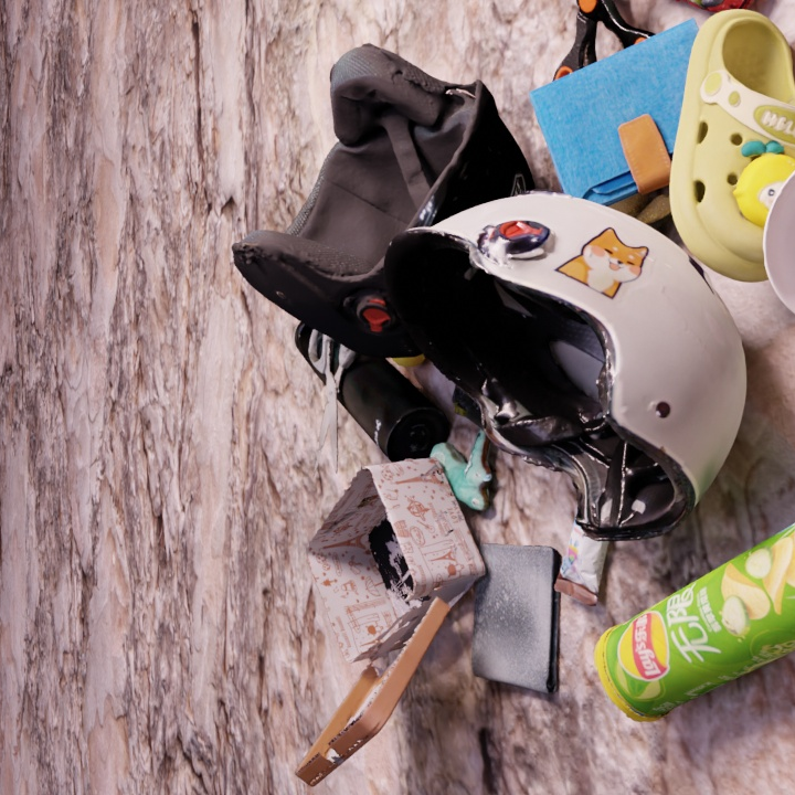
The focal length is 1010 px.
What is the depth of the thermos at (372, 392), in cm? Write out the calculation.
Edges: (300, 323), (430, 453)
Real size across the line of sight: about 19.1 cm
Apparent size = sqrt((430 - 300)^2 + (453 - 323)^2) = 184 px
Depth = focal length * real size / apparent size = 1010 * 19.1 / 184 = 104.8 cm
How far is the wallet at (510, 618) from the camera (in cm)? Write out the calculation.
Edges: (516, 545), (514, 685)
Real size across the line of sight: about 12.0 cm
Apparent size = sqrt((516 - 514)^2 + (685 - 545)^2) = 140 px
Depth = focal length * real size / apparent size = 1010 * 12.0 / 140 = 86.6 cm
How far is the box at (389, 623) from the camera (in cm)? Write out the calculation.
Edges: (464, 515), (295, 773)
Real size across the line of sight: about 27.6 cm
Apparent size = sqrt((464 - 295)^2 + (773 - 515)^2) = 308 px
Depth = focal length * real size / apparent size = 1010 * 27.6 / 308 = 90.5 cm
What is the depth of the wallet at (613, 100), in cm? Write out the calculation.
Edges: (531, 103), (698, 28)
Real size across the line of sight: about 13.3 cm
Apparent size = sqrt((698 - 531)^2 + (103 - 28)^2) = 183 px
Depth = focal length * real size / apparent size = 1010 * 13.3 / 183 = 73.4 cm
